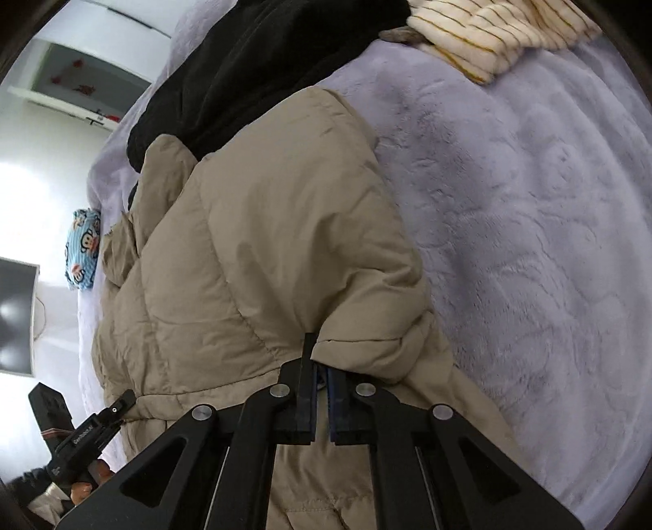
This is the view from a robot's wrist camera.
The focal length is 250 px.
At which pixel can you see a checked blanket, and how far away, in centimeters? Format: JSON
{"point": null, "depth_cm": null}

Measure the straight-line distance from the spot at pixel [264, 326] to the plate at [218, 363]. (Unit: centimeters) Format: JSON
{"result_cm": null}

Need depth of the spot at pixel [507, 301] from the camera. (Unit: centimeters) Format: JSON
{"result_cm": 9.4}

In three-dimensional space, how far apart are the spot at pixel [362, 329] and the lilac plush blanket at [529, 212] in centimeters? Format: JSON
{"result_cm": 10.2}

